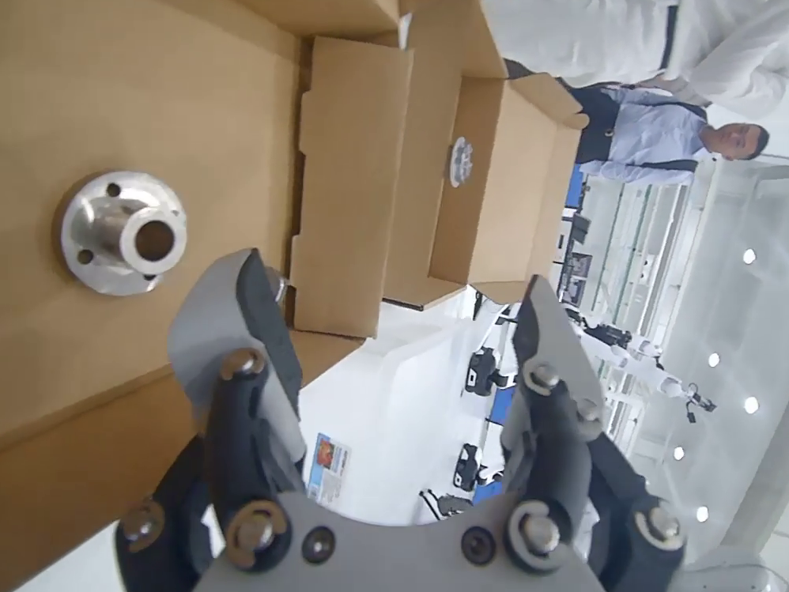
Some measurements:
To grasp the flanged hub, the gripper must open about 2.2 inches.
